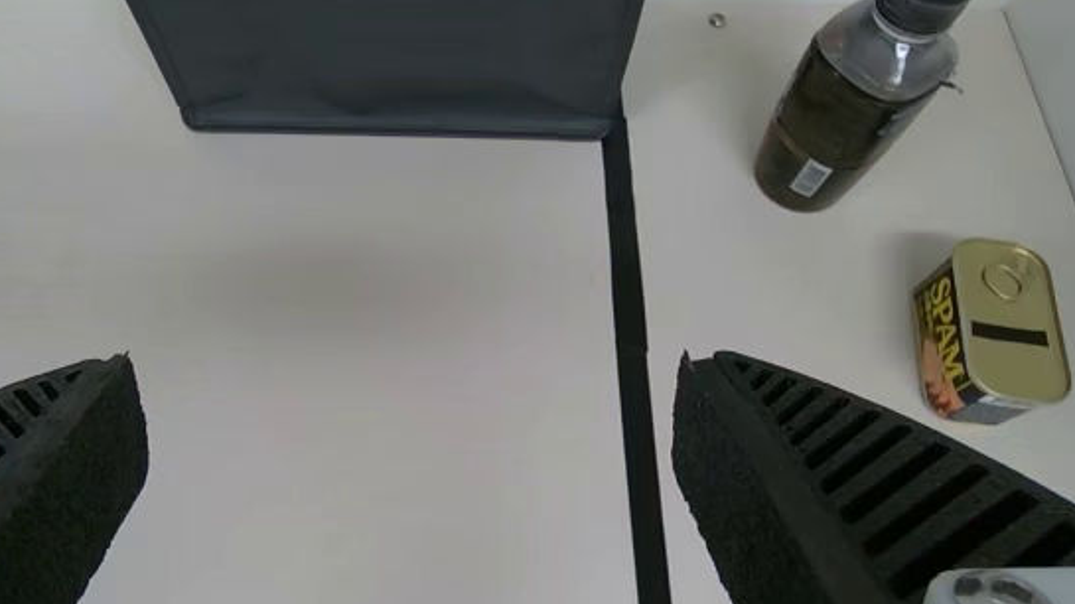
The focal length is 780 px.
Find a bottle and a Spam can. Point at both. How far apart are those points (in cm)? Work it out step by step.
Bottle: at (878, 62), depth ≈ 41.1 cm
Spam can: at (987, 316), depth ≈ 43.5 cm
Offset in the image plane ≈ 15.5 cm
Depth offset = 43.5 − 41.1 = 2.4 cm
Distance = √(offset in the image plane² + depth offset²) = √(15.5² + 2.4²) = 15.7 cm
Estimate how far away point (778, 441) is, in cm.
8.9
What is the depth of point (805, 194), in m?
0.496
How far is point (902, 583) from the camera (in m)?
0.070
